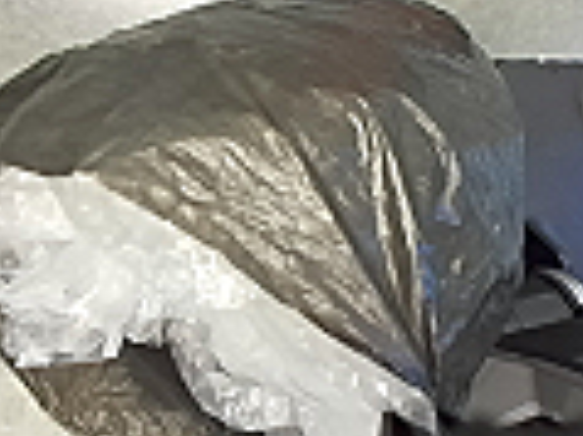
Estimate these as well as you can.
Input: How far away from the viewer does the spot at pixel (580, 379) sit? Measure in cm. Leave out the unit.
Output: 24.0
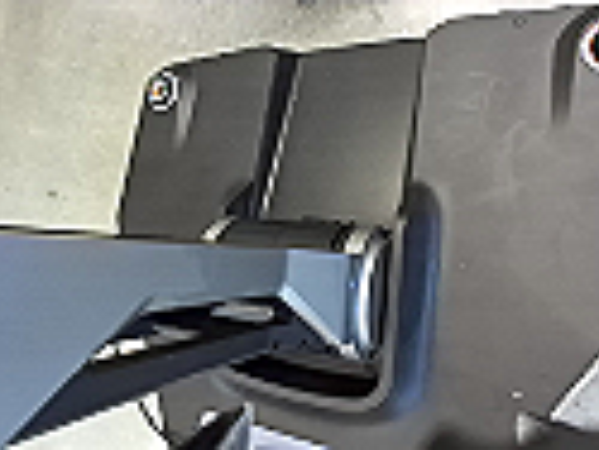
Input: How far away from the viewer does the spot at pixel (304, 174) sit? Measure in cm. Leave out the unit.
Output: 53.3
